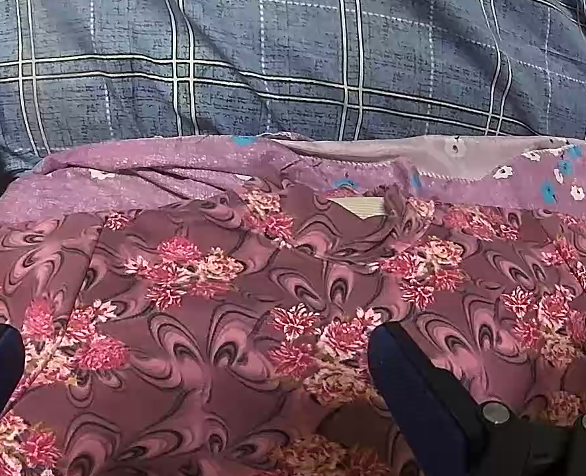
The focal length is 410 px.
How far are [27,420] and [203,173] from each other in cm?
20.8

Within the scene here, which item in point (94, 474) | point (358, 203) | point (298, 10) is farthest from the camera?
point (298, 10)

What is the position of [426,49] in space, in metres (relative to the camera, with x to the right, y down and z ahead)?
(0.125, -0.158, 0.317)

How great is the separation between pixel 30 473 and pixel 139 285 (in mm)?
119

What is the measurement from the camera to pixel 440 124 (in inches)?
13.67

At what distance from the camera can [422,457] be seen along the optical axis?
3.26 inches

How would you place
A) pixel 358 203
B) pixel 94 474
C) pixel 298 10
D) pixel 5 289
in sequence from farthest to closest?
pixel 298 10 > pixel 358 203 > pixel 5 289 > pixel 94 474

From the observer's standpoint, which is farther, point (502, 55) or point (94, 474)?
point (502, 55)

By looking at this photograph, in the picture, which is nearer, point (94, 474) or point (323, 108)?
point (94, 474)

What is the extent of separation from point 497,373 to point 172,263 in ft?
0.640

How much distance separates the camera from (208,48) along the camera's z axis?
0.965ft

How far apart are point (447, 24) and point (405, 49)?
49mm

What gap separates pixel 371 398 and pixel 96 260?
0.553ft

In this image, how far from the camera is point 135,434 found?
0.511ft

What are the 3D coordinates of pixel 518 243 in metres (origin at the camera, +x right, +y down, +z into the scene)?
(0.169, 0.007, 0.269)

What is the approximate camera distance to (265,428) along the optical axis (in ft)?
0.552

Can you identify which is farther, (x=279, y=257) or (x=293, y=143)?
(x=293, y=143)

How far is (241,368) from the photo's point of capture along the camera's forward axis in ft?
0.630

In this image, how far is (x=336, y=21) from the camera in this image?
302 mm

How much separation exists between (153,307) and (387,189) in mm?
166

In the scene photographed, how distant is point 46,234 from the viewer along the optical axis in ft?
0.745

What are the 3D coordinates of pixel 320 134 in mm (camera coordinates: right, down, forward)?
(25, -86, 337)

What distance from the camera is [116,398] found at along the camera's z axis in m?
0.167
